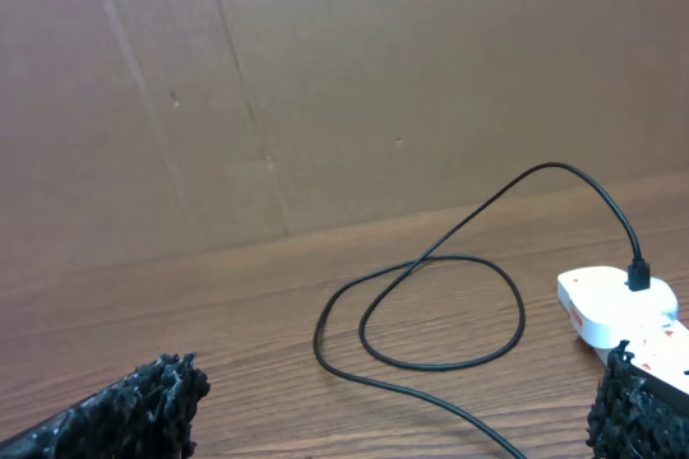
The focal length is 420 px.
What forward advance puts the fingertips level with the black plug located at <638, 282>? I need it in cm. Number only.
18.2

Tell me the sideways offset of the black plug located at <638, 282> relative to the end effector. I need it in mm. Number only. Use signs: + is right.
170

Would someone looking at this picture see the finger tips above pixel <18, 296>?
no

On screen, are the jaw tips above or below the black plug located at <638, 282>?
below

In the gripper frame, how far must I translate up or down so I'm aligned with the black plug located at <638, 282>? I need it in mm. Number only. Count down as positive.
87

